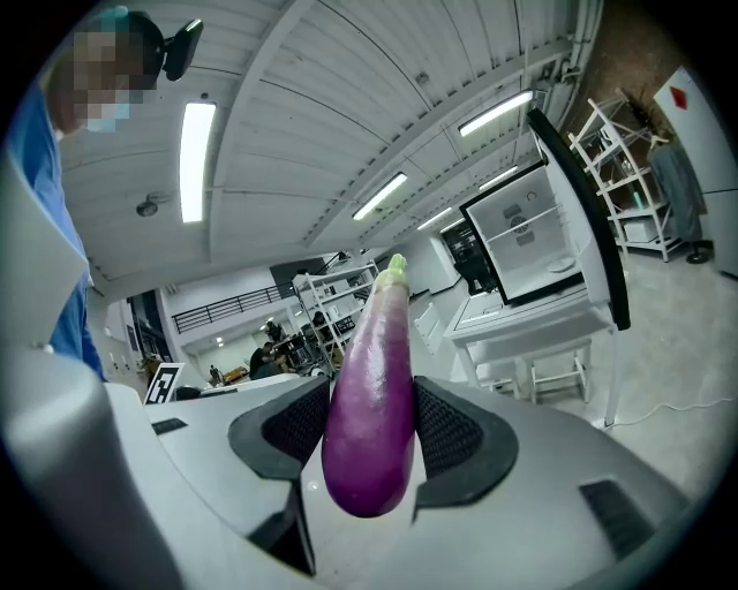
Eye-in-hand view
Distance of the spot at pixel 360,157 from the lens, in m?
The spot at pixel 360,157 has a depth from the camera of 2.079 m.
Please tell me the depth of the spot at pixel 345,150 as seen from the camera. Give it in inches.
Looking through the camera, the spot at pixel 345,150 is about 73.3 in away.
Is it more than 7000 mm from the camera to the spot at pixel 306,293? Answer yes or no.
No
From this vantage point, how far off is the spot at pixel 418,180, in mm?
Relative to the camera, the spot at pixel 418,180 sits at a depth of 3249 mm.
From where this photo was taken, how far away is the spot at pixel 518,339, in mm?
Seen from the camera, the spot at pixel 518,339 lies at a depth of 724 mm.
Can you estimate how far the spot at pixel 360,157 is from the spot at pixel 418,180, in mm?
The segment joining the spot at pixel 418,180 and the spot at pixel 360,157 has a length of 1707 mm.
